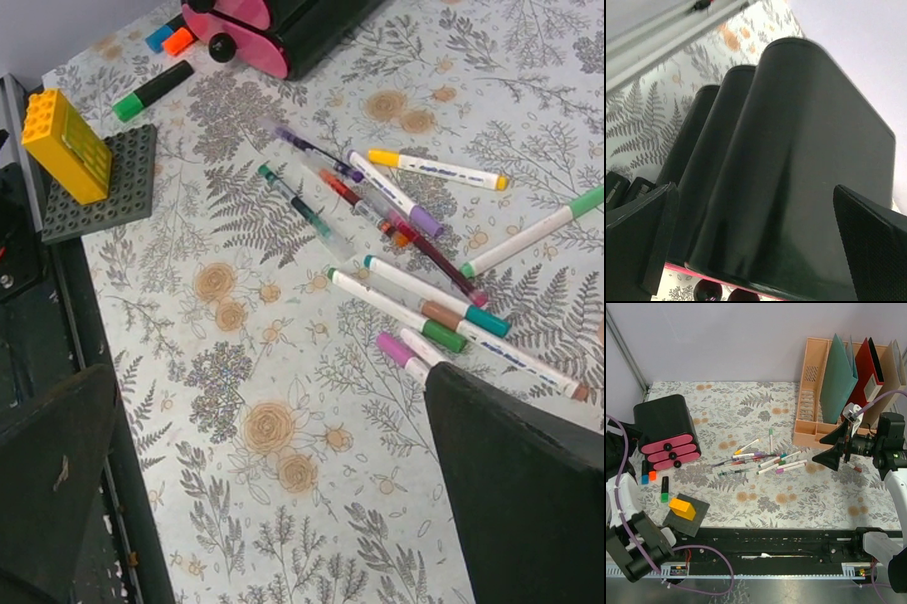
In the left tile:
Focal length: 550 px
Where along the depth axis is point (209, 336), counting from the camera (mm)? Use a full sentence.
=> Measured from the camera, point (209, 336) is 465 mm away.
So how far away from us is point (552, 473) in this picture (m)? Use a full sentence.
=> Point (552, 473) has a depth from the camera of 0.083 m.
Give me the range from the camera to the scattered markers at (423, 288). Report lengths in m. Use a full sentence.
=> Looking through the camera, the scattered markers at (423, 288) is about 0.425 m away.
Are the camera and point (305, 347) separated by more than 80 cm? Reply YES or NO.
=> NO.
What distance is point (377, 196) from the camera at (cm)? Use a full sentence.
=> From the lens, point (377, 196) is about 48.0 cm away.
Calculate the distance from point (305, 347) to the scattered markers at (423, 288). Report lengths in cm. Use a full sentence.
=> The distance of point (305, 347) from the scattered markers at (423, 288) is about 10.3 cm.
